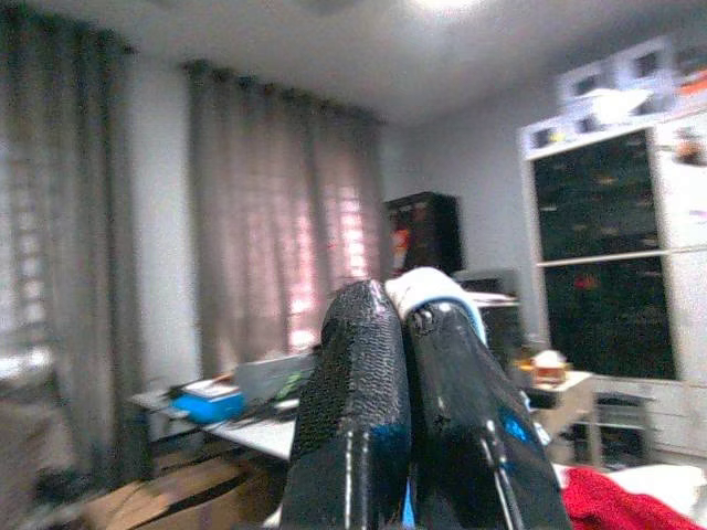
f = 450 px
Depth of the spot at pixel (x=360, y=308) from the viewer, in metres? Roughly 0.079 metres.
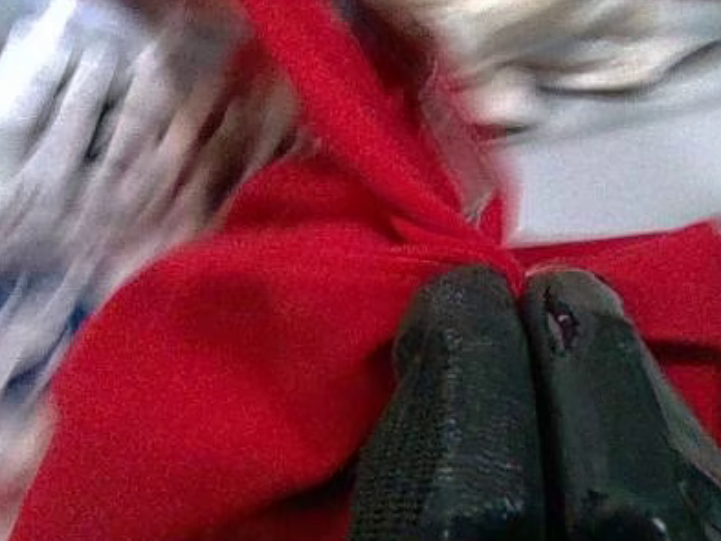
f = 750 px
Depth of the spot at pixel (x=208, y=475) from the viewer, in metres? Roughly 0.109 metres.
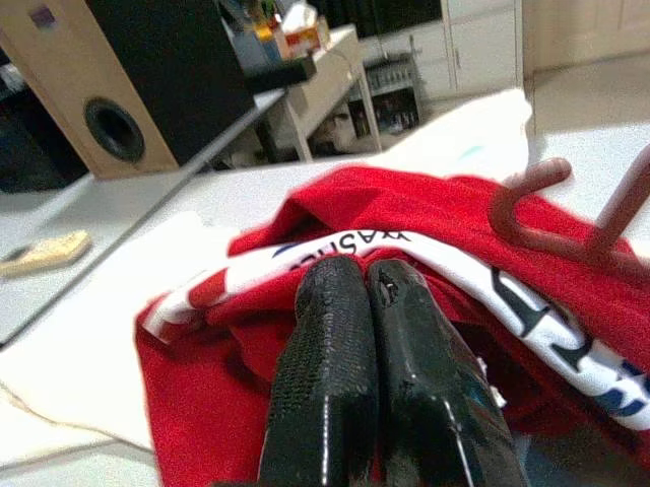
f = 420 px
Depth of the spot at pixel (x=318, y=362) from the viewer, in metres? Roughly 0.060 metres.
